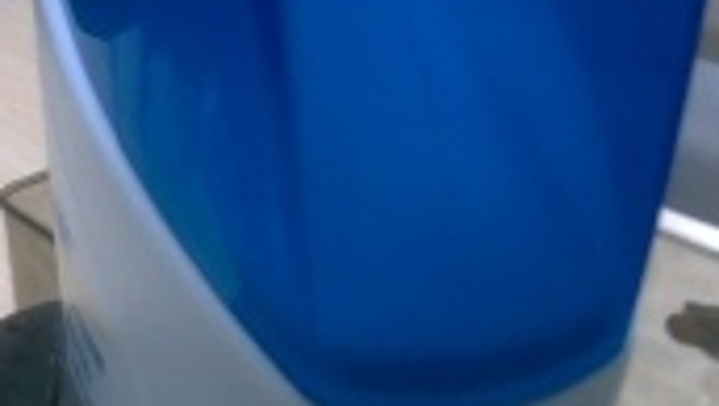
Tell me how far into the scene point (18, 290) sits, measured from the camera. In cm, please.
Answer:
Estimated at 30.3 centimeters.
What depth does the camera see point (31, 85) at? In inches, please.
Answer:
It's 21.4 inches away.
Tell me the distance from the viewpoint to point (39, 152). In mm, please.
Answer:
The camera is 475 millimeters from point (39, 152).
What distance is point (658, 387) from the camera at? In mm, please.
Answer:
Estimated at 354 millimeters.
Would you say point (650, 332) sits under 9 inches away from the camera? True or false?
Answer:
false
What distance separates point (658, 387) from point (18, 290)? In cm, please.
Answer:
Best guess: 23.4 centimeters.
